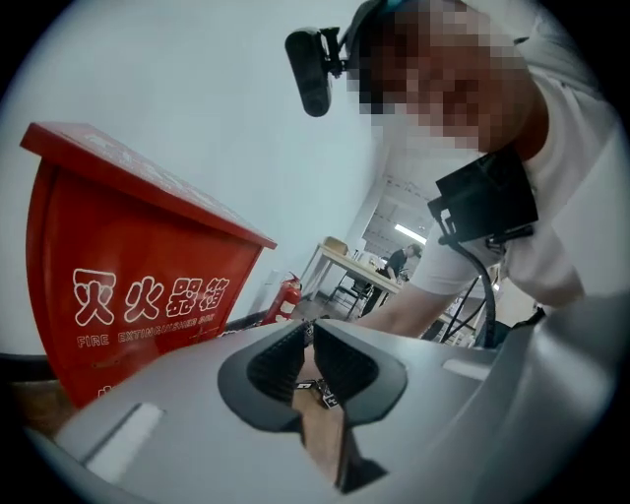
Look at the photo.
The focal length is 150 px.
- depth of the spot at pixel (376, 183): 245.9 centimeters.
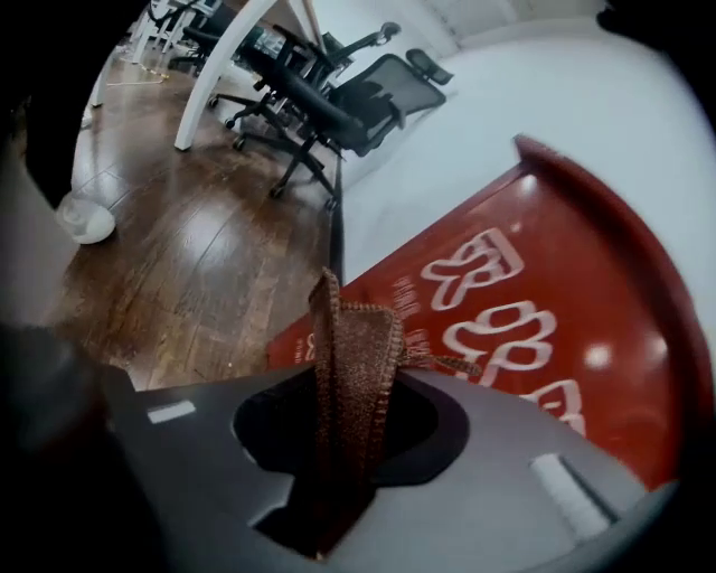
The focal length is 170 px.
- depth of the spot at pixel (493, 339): 8.9 centimeters.
